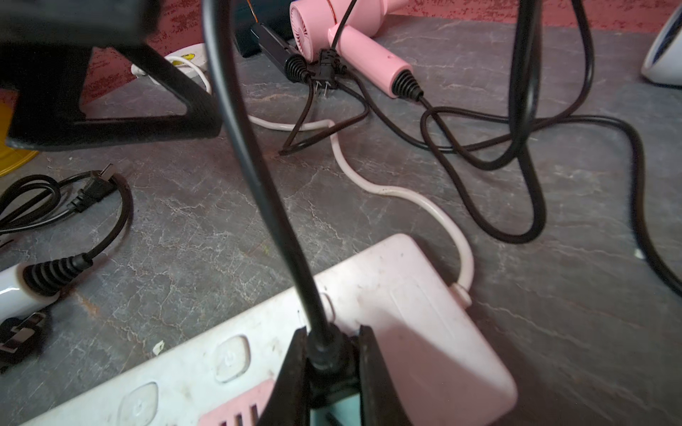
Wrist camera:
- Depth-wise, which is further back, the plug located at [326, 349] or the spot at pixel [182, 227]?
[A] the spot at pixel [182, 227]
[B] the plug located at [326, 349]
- [A]
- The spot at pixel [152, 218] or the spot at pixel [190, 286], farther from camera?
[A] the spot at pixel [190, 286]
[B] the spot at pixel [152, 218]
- [B]
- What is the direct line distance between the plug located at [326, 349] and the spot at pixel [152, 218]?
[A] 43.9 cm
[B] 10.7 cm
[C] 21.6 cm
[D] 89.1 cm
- [C]
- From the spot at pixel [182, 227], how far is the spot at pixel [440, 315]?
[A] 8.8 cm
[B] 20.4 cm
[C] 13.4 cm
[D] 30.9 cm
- [B]
